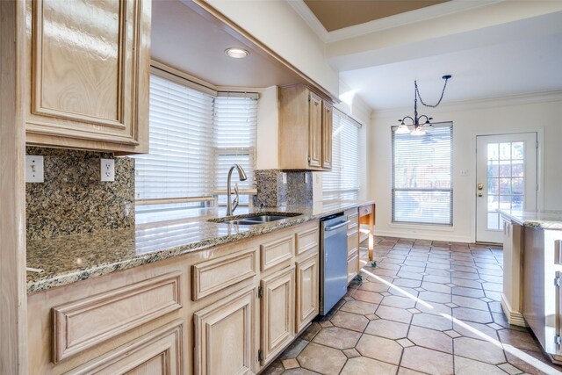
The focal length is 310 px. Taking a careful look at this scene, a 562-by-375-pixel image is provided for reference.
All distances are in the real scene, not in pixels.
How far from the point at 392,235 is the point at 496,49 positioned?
145 inches

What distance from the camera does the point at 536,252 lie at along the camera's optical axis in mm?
2029

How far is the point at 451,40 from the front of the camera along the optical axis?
2619 mm

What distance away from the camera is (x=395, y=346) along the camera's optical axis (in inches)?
82.7

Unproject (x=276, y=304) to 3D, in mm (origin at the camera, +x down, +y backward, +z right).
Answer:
(670, -1793, -28)

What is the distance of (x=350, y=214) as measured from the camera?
3.01 m

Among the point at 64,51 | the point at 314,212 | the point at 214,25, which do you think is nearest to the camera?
the point at 64,51

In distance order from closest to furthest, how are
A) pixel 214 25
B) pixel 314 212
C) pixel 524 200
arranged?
pixel 214 25, pixel 314 212, pixel 524 200

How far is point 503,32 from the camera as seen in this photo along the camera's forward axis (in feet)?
8.13

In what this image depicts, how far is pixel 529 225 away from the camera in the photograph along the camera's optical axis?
1.94 m

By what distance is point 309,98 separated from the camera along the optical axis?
9.77ft

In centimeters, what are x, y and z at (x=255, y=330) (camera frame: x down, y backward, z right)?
(74, -161, -13)

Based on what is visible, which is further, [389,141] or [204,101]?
[389,141]

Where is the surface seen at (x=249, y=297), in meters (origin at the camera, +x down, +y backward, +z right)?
(0.55, -1.56, -0.16)

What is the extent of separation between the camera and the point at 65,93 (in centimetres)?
102

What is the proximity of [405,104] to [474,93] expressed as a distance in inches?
42.8

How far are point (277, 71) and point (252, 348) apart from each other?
202 centimetres

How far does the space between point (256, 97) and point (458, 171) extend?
4.33 metres

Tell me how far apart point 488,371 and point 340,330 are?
918mm

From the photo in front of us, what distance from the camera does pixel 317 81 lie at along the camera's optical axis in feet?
9.60

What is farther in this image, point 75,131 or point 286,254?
point 286,254

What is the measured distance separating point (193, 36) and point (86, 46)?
3.19ft

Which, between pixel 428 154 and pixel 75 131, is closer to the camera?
pixel 75 131
